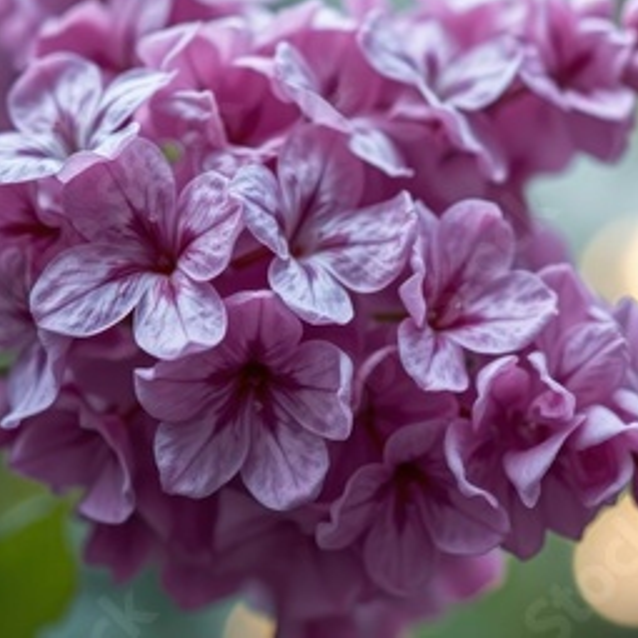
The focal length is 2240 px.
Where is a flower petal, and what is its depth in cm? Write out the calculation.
Position in the image: (88, 288)
Edges: (33, 316), (146, 261)
Apparent size = √((146 − 33)² + (316 − 261)²) = 126 px
Real size ≈ 1.1 cm
Depth = focal length × real size / apparent size = 2240 × 1.1 / 126 = 19.6 cm
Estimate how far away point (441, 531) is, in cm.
20.2
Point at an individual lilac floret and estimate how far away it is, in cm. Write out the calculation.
Position in the image: (251, 409)
Edges: (158, 466), (341, 351)
Apparent size = √((341 − 158)² + (466 − 351)²) = 216 px
Real size ≈ 1.9 cm
Depth = focal length × real size / apparent size = 2240 × 1.9 / 216 = 19.7 cm
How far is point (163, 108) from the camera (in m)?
0.20
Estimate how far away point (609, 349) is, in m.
0.20
